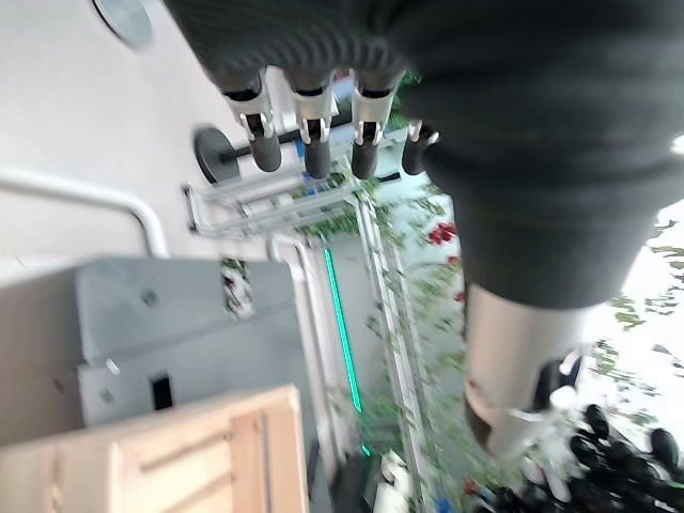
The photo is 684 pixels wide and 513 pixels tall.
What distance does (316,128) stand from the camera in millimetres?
158

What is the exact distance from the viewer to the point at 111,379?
418 millimetres

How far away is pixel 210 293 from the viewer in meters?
0.633

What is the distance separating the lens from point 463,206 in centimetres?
6.7

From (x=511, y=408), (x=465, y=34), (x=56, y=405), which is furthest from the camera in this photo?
(x=56, y=405)

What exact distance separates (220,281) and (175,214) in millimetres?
679

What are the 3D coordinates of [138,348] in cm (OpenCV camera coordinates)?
(-28.9, 10.1, 46.2)

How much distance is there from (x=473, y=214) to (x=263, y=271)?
82.7cm

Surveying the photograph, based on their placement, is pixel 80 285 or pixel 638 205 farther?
pixel 80 285

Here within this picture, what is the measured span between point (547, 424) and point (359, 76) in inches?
4.70

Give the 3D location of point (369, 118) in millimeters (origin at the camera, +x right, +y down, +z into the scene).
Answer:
(9, -68, 145)

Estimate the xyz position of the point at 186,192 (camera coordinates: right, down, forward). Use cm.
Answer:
(-61.8, -31.6, 127.9)

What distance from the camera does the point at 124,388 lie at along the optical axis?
432 millimetres

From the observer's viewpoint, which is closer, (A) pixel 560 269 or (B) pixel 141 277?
(A) pixel 560 269

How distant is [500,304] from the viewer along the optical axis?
71mm

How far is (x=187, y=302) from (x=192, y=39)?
561 millimetres

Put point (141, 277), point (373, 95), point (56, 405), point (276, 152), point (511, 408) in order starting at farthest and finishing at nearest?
point (141, 277), point (56, 405), point (276, 152), point (373, 95), point (511, 408)

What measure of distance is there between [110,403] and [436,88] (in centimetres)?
50.4

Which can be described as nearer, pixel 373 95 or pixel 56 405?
pixel 373 95

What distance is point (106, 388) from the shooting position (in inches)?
16.09

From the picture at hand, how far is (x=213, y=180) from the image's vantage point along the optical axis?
55.96 inches

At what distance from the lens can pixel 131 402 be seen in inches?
17.25

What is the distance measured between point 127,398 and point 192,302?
0.188 m
